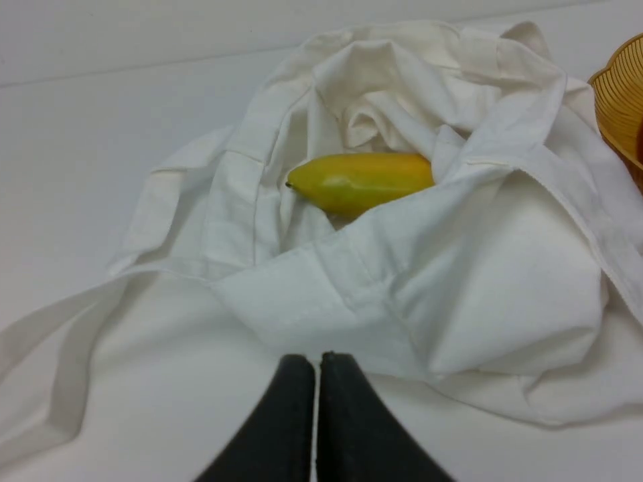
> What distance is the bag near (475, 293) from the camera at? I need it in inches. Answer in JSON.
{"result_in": 9.7}
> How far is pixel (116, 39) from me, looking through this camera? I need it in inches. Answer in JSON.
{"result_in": 21.3}
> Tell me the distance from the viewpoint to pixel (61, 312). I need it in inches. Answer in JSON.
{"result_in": 10.8}
